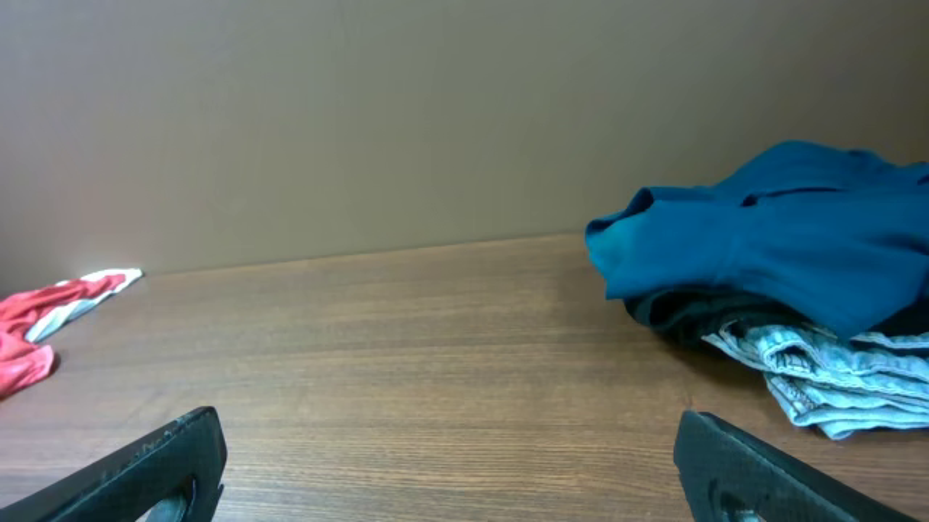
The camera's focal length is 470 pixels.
State the lateral offset of the dark blue garment near (804,234) with respect to the gripper tips. Write numbers in words.
right: nine inches
Determine the axial distance between the fingertips and the dark blue garment near (804,234). Write numbers in words.
nine inches
